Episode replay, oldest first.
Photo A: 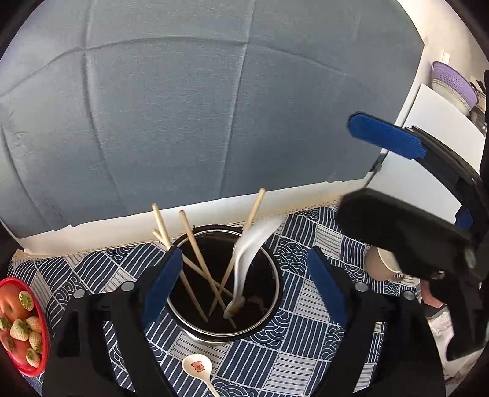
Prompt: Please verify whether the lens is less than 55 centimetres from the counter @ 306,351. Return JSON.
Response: {"result": true}

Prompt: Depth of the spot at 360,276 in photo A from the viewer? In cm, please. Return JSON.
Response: {"result_cm": 33.9}

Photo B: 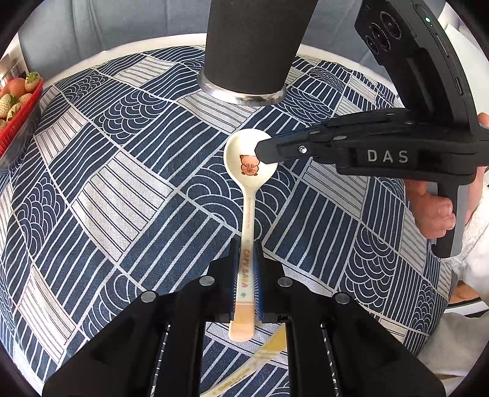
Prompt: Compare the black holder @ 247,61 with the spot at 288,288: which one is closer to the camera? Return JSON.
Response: {"result": "spot at 288,288"}

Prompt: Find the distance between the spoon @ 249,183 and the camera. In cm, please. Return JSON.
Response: {"result_cm": 14.3}

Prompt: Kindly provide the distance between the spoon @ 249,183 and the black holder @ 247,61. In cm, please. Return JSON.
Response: {"result_cm": 12.4}

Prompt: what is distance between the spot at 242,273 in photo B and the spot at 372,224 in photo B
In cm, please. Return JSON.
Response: {"result_cm": 14.7}

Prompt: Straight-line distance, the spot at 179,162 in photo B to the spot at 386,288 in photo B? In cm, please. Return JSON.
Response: {"result_cm": 23.7}

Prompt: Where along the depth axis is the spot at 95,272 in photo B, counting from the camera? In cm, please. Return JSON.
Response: {"result_cm": 9.9}

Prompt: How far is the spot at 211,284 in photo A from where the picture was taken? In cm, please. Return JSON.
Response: {"result_cm": 18.3}

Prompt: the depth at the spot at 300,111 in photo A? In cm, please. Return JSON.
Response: {"result_cm": 30.3}

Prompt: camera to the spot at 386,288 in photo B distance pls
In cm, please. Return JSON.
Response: {"result_cm": 13.6}

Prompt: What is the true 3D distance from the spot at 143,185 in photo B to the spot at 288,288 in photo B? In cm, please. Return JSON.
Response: {"result_cm": 12.7}

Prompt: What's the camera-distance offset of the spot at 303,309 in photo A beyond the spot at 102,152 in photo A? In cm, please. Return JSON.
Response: {"result_cm": 6.6}

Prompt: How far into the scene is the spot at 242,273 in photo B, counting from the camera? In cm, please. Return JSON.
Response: {"result_cm": 10.6}

